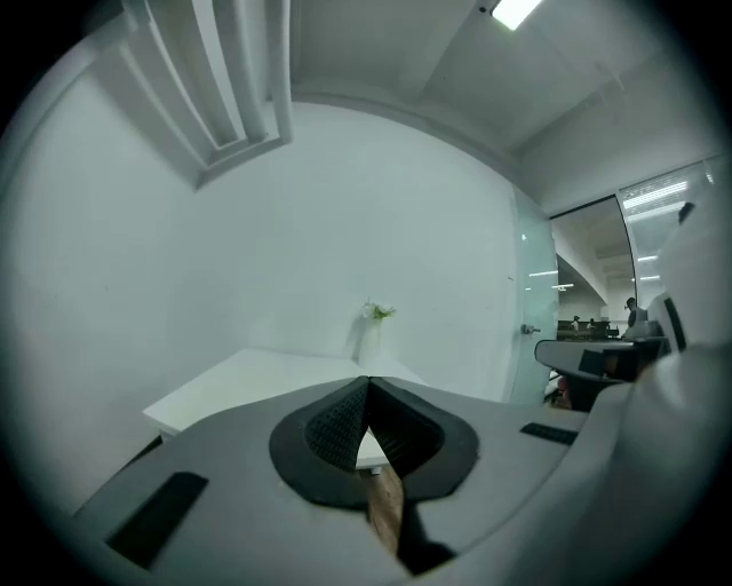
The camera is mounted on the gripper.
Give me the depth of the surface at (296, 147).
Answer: Approx. 87.6 centimetres
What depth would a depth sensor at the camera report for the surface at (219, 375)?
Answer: Approx. 40.5 centimetres
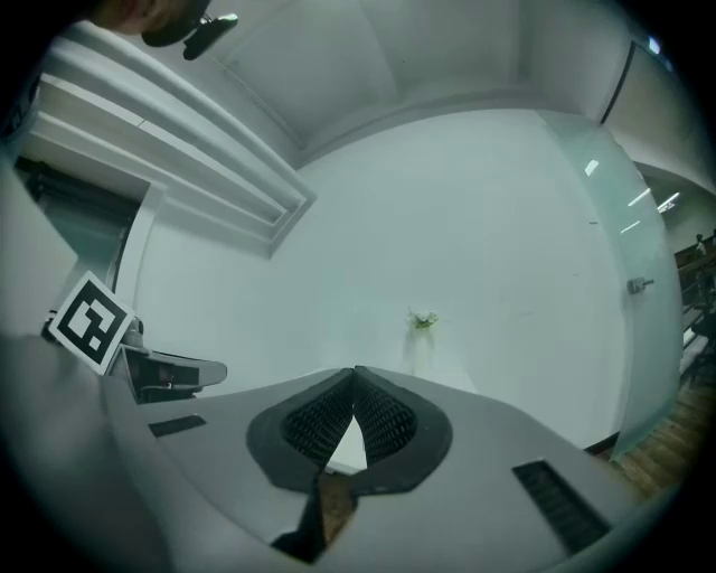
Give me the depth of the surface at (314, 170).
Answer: Approx. 139.7 centimetres
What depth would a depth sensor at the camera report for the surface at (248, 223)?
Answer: Approx. 128.0 centimetres
